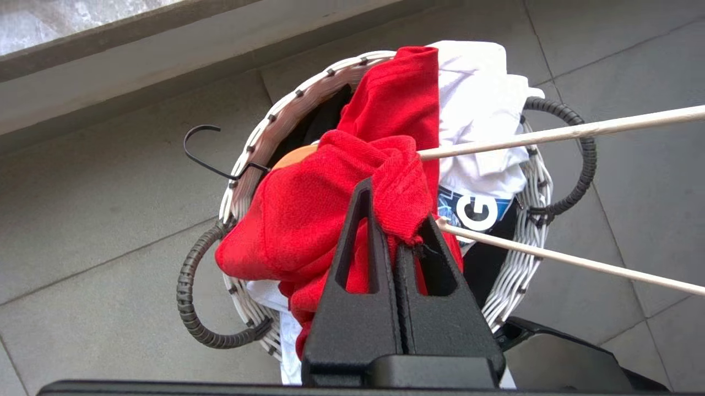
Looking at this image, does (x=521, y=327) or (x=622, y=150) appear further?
(x=622, y=150)

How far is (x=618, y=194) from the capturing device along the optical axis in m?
0.833

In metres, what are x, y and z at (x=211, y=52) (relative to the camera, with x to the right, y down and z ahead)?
(-0.235, -0.253, 0.596)

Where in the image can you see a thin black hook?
(189, 154)

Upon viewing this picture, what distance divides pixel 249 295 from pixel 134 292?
433mm

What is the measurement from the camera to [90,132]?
0.665 metres

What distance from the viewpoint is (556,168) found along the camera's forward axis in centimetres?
79.1

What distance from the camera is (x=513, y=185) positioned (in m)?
0.406

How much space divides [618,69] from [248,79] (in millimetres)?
851

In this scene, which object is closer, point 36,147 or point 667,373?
point 36,147

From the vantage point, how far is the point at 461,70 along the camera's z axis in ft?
1.253

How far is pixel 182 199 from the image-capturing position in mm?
689

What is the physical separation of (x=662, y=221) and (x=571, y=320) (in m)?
0.333

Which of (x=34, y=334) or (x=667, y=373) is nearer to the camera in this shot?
(x=34, y=334)

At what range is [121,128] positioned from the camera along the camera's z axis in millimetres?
673

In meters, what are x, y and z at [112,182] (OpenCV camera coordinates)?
(-0.451, -0.040, 0.670)

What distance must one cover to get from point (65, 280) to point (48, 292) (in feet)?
0.110

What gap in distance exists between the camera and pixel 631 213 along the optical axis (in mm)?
839
